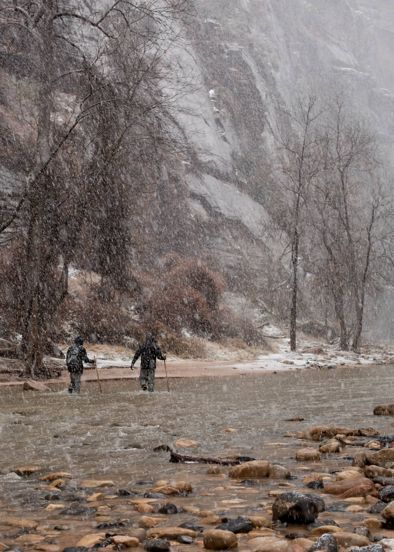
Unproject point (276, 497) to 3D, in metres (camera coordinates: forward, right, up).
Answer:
(4.21, 0.61, -1.70)

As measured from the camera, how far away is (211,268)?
121 ft

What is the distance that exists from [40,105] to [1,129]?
1.50m

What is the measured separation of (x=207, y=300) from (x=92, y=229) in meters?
14.2

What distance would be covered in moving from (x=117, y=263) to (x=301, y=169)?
17844 millimetres

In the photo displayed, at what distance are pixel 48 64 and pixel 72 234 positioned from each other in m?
5.39

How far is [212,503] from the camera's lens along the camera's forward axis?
13.5 ft

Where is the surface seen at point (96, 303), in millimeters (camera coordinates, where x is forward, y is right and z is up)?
(25688, -4726, -1312)

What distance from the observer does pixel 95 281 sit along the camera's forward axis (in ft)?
97.6

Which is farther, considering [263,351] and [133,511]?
[263,351]

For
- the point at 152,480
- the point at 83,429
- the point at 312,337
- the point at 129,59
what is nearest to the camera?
the point at 152,480

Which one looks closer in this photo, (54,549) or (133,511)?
(54,549)

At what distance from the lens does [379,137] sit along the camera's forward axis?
73062 mm

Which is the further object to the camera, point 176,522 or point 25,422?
point 25,422

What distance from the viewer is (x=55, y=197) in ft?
56.9

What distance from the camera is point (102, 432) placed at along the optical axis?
322 inches

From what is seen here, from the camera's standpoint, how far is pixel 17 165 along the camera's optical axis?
62.0 ft

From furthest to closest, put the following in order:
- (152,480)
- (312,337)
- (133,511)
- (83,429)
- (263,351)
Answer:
1. (312,337)
2. (263,351)
3. (83,429)
4. (152,480)
5. (133,511)

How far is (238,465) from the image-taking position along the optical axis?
5.09 metres

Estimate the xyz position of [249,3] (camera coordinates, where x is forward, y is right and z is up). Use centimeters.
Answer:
(6756, 647, 3366)

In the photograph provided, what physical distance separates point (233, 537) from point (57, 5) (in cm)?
1856

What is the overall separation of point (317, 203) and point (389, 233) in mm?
5079

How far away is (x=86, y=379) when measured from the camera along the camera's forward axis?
17.4m
